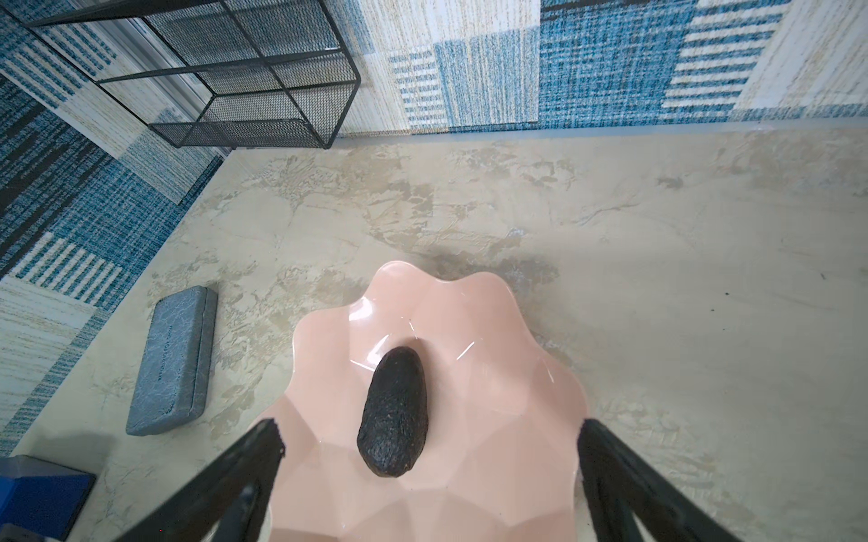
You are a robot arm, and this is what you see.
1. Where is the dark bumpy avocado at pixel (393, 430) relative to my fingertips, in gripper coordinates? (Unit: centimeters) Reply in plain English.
In the gripper's own frame, the offset from the fingertips to the dark bumpy avocado at pixel (393, 430) is 2.4 cm to the left, 11.4 cm down and 8.9 cm forward.
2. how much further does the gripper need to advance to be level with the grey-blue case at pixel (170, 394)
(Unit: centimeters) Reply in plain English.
Measured along the approach axis, the fingertips are short of the grey-blue case at pixel (170, 394) by 17.6 cm.
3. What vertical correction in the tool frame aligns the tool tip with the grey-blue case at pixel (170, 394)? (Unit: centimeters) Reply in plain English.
The up/down move of the end effector in its own frame that lines it up with the grey-blue case at pixel (170, 394) is 17.3 cm down.
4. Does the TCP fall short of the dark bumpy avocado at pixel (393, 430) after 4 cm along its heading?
yes
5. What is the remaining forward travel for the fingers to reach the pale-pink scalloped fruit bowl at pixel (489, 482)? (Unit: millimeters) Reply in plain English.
Counting only the direction the gripper points, the pale-pink scalloped fruit bowl at pixel (489, 482) is ahead of the jaw tips by 79 mm.
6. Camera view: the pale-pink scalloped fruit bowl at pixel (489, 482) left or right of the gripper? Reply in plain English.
Aligning the TCP with the pale-pink scalloped fruit bowl at pixel (489, 482) requires a shift to the right.
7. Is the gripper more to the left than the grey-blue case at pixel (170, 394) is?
no
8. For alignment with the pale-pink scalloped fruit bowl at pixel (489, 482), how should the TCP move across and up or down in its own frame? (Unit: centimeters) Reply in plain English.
To line the gripper up with the pale-pink scalloped fruit bowl at pixel (489, 482) in its own frame, it should move 4.9 cm to the right and 15.9 cm down.
